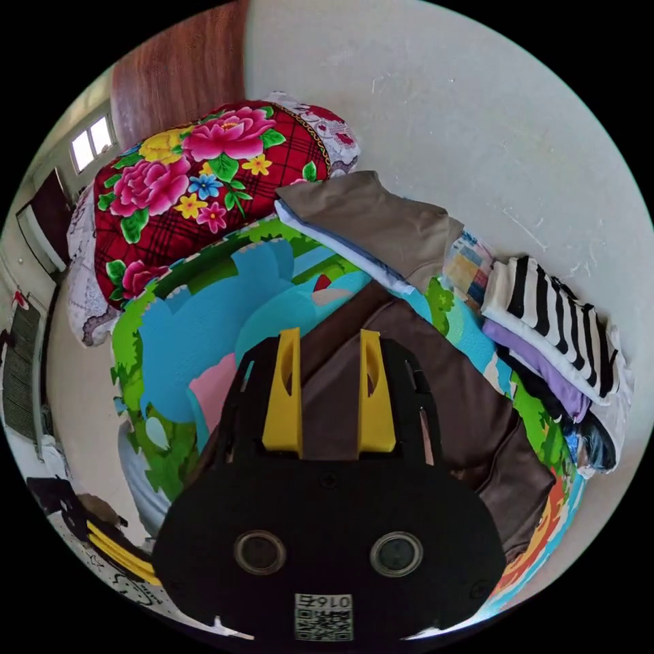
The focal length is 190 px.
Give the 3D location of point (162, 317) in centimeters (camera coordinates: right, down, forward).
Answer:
(-32.6, -2.8, 29.0)

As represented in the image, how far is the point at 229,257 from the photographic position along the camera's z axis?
0.37 metres

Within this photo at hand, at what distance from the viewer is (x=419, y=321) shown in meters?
0.31

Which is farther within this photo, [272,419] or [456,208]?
[456,208]

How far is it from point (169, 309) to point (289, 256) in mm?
269

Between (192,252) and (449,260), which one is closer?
(192,252)

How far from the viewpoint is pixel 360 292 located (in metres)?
0.34

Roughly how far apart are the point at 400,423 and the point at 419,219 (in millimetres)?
455

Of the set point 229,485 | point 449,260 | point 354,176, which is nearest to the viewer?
point 229,485

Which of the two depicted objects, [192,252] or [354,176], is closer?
[192,252]

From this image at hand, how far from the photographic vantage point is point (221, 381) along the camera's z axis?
256mm

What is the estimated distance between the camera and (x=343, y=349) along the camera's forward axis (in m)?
0.27

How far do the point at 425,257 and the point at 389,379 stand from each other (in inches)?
12.91

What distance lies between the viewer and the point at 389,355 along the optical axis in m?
0.09

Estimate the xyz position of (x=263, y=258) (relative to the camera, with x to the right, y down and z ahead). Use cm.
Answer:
(-13.6, -15.5, 37.3)

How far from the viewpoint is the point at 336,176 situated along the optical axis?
0.51 meters

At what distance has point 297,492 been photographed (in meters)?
0.04

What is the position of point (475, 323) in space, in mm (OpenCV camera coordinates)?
(309, -18, 331)

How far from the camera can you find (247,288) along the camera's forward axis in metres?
0.34

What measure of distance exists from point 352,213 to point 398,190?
13.22 inches

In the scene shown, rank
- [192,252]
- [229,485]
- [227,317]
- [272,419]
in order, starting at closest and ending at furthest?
1. [229,485]
2. [272,419]
3. [227,317]
4. [192,252]

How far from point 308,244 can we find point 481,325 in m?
0.42

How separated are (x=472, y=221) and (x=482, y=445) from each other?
59.9 cm
